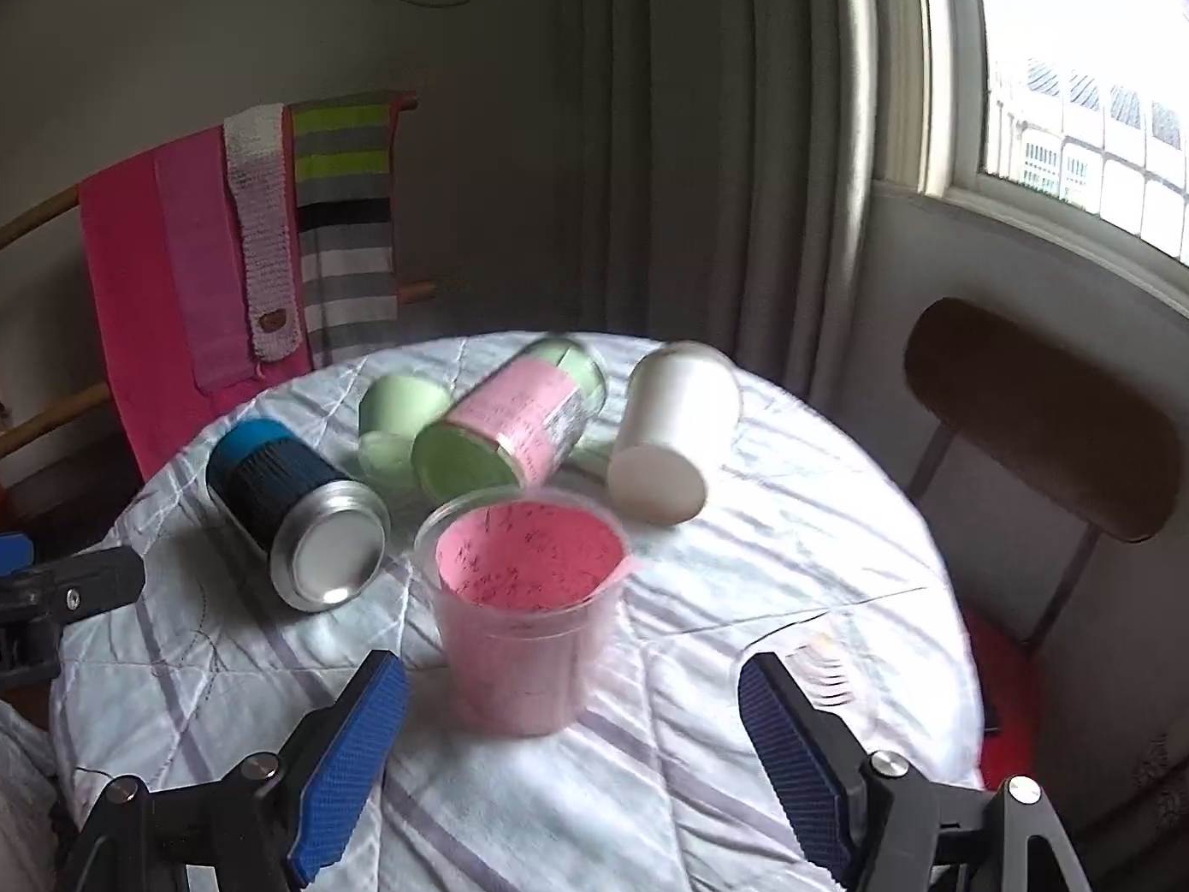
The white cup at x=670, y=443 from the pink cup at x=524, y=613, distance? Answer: 5 inches
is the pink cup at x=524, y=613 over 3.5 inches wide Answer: no
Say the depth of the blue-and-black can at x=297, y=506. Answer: 8 inches
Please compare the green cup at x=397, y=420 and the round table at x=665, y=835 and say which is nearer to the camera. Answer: the round table
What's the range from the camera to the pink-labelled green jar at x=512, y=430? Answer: 10 inches
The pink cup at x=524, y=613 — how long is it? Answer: 4 inches
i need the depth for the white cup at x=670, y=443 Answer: 10 inches
